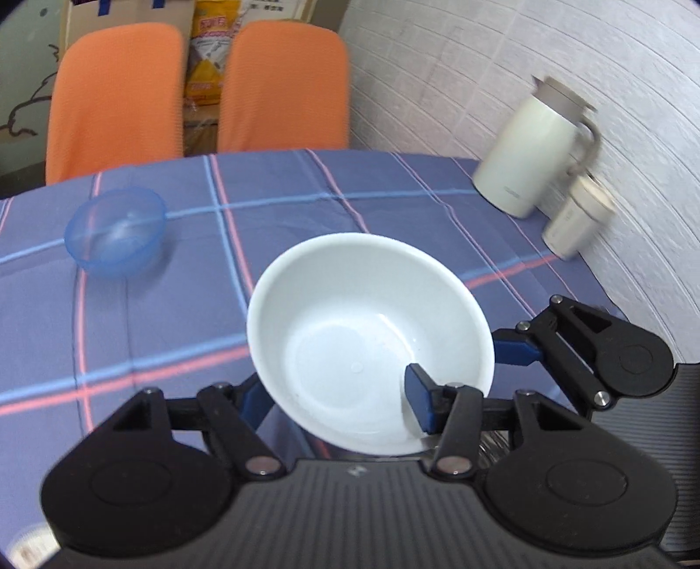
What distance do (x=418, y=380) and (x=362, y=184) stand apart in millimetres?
356

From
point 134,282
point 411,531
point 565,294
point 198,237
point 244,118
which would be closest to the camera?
point 411,531

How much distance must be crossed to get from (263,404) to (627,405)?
142 mm

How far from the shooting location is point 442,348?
15.3 centimetres

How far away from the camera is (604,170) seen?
0.448 m

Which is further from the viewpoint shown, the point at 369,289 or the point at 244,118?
the point at 244,118

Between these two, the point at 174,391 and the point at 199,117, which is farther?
the point at 199,117

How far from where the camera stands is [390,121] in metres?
0.912

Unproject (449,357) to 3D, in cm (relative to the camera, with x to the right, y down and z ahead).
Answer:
(4.2, 3.1, 14.7)

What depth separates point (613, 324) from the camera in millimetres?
119

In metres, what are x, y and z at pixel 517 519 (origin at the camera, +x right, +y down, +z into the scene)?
(0.028, 0.041, 0.042)

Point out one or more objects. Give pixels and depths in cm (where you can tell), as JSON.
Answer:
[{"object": "see-through blue bowl", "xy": [115, 233]}, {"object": "bench", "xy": [394, 210], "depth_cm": 41.8}, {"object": "white bowl", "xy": [367, 345], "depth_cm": 16.4}]

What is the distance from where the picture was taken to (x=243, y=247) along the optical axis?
29.8 centimetres

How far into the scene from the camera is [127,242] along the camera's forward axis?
25.4 cm

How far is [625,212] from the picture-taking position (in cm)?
43.4

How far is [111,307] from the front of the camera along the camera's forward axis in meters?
0.212

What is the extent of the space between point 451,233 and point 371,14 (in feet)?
3.235

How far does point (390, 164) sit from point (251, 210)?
263 millimetres
